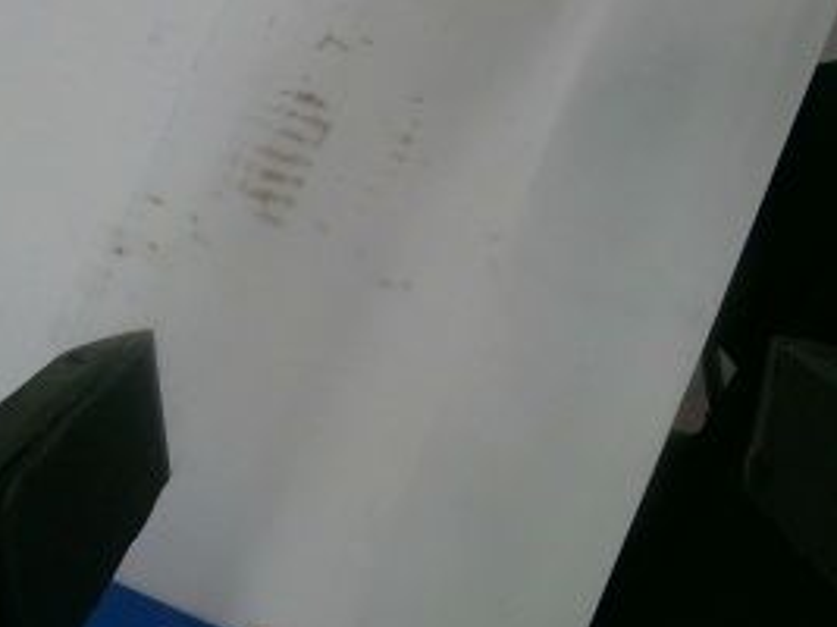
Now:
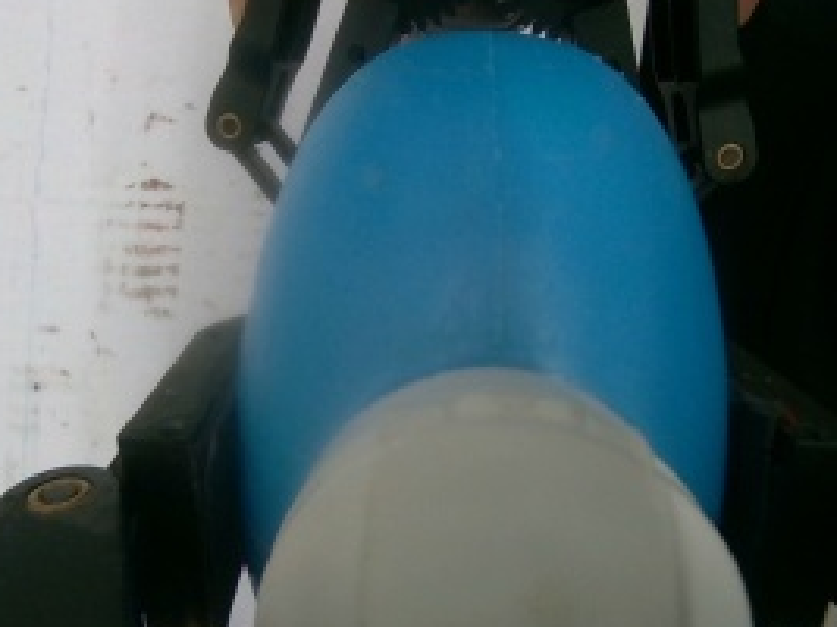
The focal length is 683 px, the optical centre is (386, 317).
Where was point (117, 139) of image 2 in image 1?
[288, 47]
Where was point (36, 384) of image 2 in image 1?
[119, 248]
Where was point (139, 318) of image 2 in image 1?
[248, 217]
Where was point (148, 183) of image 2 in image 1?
[303, 95]
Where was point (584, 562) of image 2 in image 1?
out of view
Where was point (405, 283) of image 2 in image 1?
moved
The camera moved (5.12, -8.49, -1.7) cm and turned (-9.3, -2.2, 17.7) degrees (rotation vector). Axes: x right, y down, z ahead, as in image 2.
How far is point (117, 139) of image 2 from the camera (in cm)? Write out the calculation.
In image 1: (288, 47)
Lens distortion: small
Without the rotation = (288, 47) rotated by (9.3, 2.2, -17.7) degrees = (207, -44)
Parallax in y = -44 − 139 = -183 px
Pixels from centre = -44 − 317 = -361 px
Depth = (focal length × move down − pixels from centre × move ahead) ÷ parallax = (683 × (-8.49) − (-361) × (-1.7)) ÷ (-183) = (-5798.67 − 613.7) ÷ (-183) = -6412.37 ÷ (-183) = 35.0 cm
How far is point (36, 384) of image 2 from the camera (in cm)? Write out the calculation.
In image 1: (119, 248)
Lens distortion: small
Without the rotation = (119, 248) rotated by (9.3, 2.2, -17.7) degrees = (118, 219)
Parallax in y = 219 − 384 = -165 px
Pixels from centre = 219 − 317 = -98 px
Depth = (focal length × move down − pixels from centre × move ahead) ÷ parallax = (683 × (-8.49) − (-98) × (-1.7)) ÷ (-165) = (-5798.67 − 166.6) ÷ (-165) = -5965.27 ÷ (-165) = 36.2 cm
